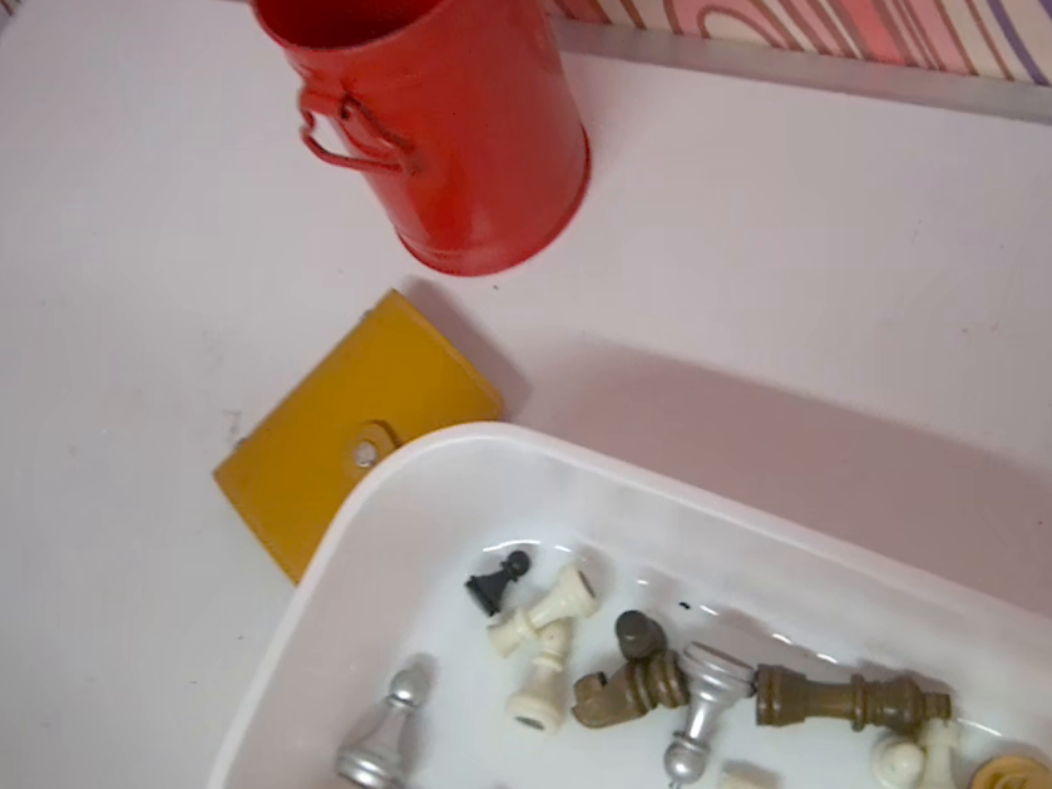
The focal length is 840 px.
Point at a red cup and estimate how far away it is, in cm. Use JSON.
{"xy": [420, 78], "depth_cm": 28.3}
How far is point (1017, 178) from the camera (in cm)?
31.4
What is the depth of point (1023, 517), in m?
0.273
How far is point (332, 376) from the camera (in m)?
0.346
